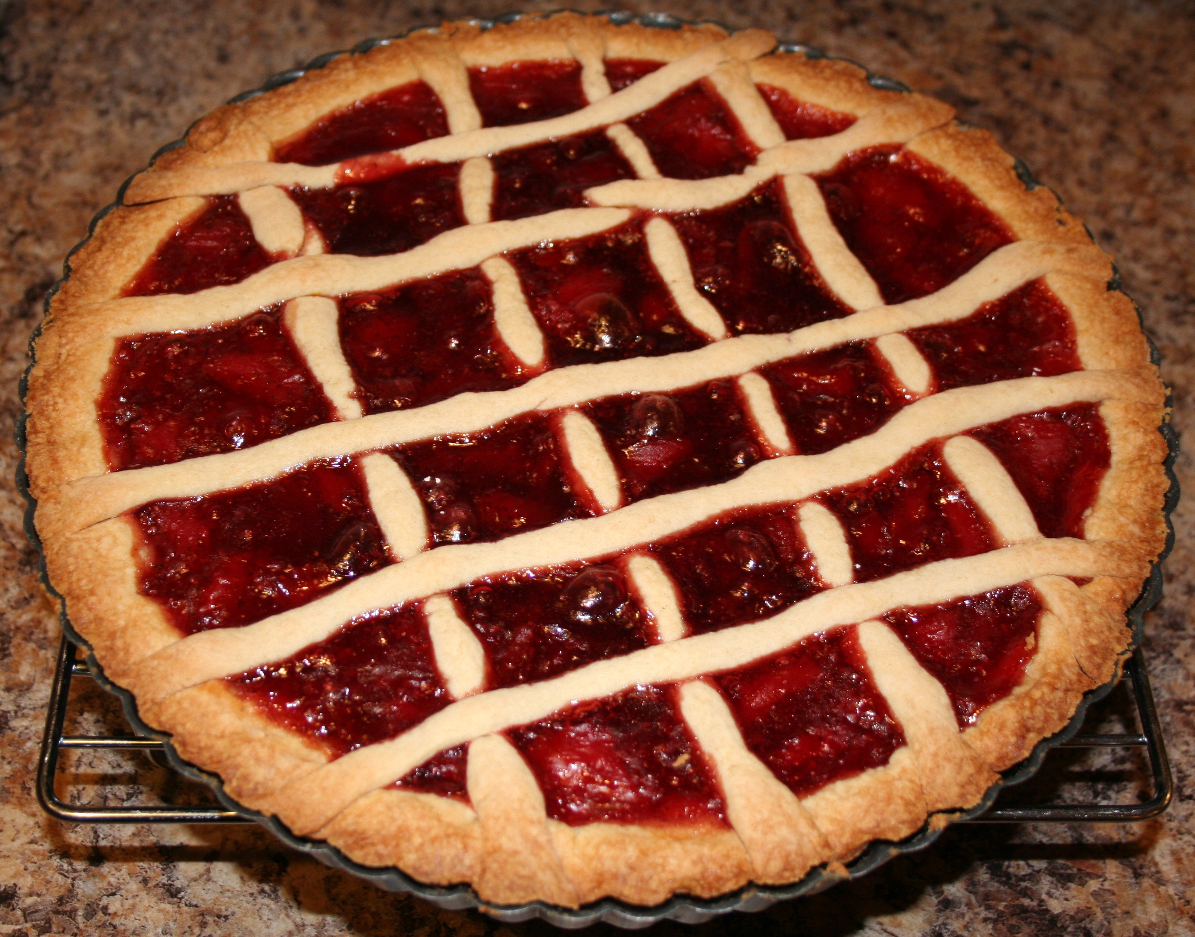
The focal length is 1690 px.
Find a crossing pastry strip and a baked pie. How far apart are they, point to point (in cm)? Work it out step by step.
Crossing pastry strip: pixel (556, 391), depth ≈ 42.1 cm
Baked pie: pixel (596, 456), depth ≈ 41.3 cm
Offset in the image plane ≈ 1.9 cm
Depth offset = 42.1 - 41.3 = 0.8 cm
Total distance = sqrt(offset in the image plane^2 + depth offset^2) = sqrt(1.9^2 + 0.8^2) = 2.1 cm
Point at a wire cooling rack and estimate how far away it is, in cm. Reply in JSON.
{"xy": [213, 813], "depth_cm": 39.1}
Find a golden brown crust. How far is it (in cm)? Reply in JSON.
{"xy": [504, 825], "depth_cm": 37.4}
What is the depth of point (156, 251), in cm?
44.8
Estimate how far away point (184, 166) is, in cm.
46.1
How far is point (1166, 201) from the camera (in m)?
0.559
